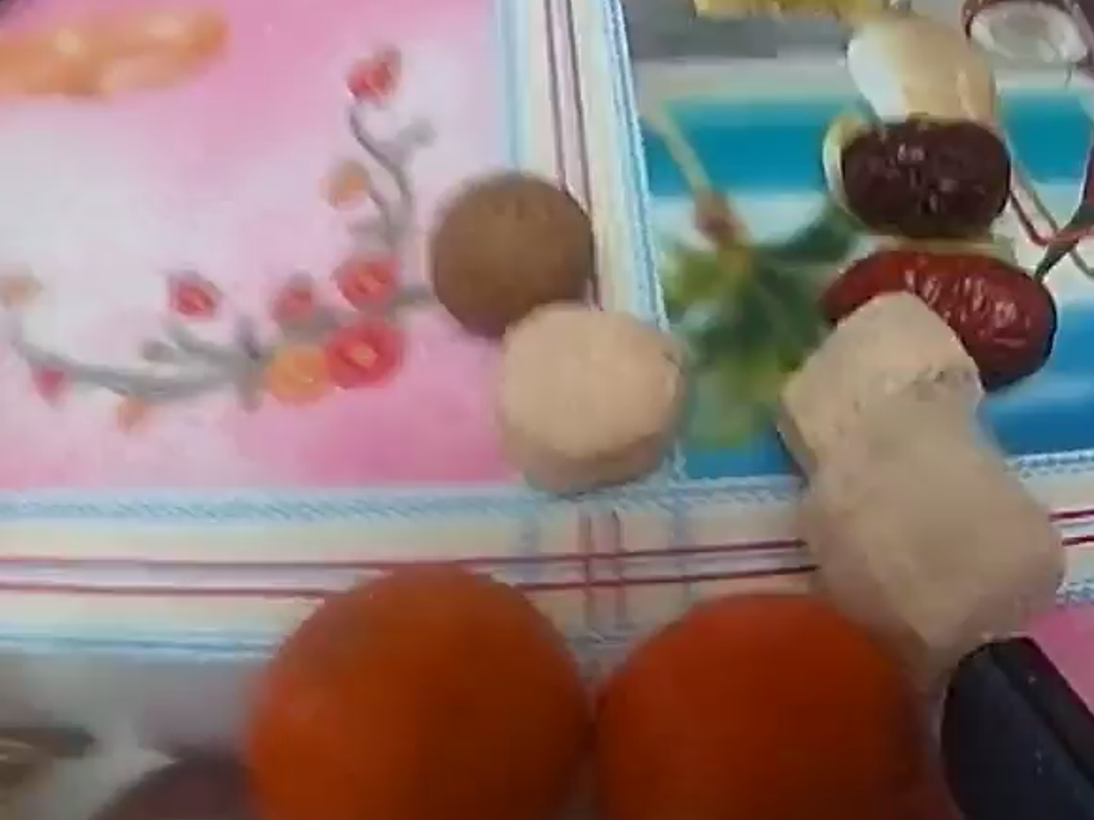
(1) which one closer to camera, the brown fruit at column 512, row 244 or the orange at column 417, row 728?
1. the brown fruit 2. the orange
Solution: 2
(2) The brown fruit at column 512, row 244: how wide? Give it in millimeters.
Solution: 23mm
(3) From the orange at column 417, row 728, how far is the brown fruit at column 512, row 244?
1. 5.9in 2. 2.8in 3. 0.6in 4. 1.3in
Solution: 2
